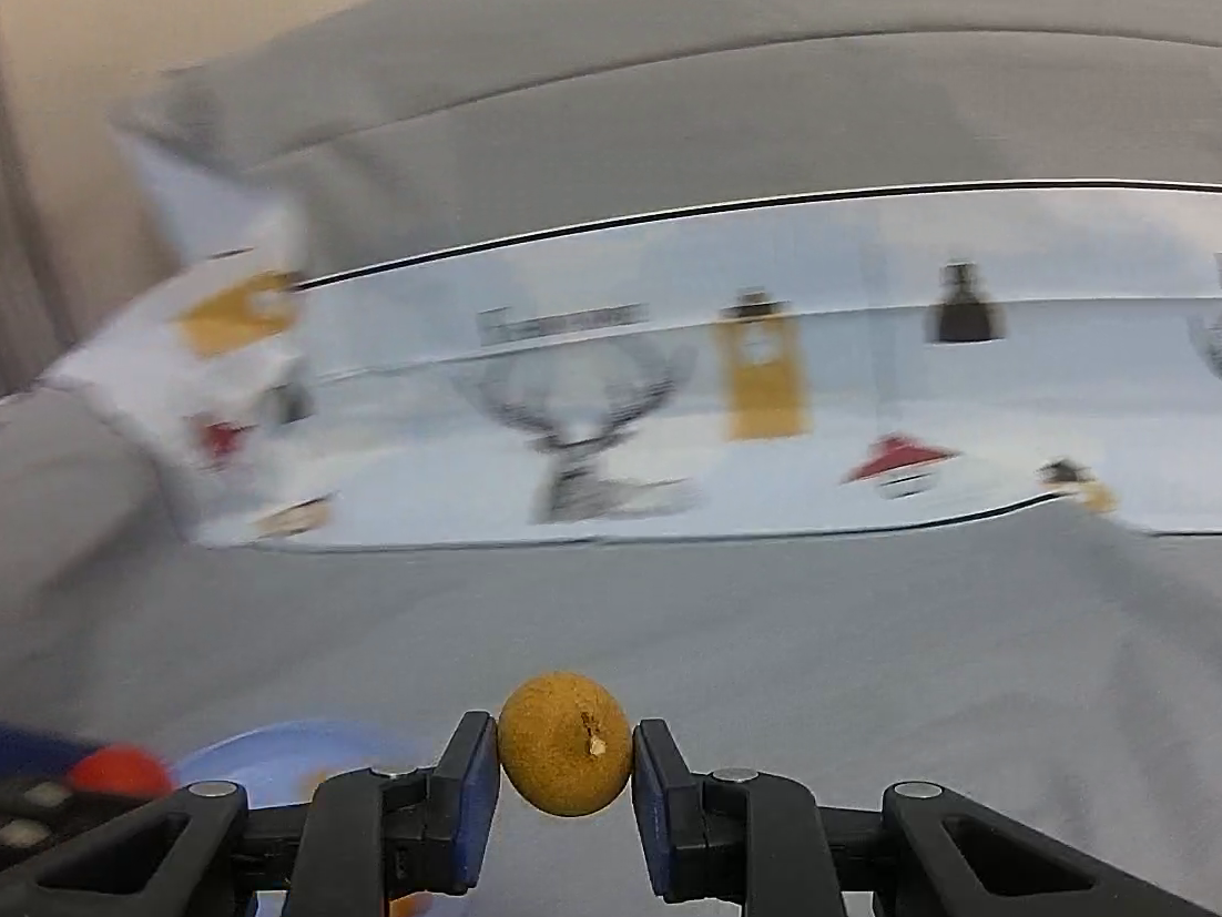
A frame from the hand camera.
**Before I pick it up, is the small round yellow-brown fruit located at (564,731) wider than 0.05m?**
no

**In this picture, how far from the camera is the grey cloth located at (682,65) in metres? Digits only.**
0.552

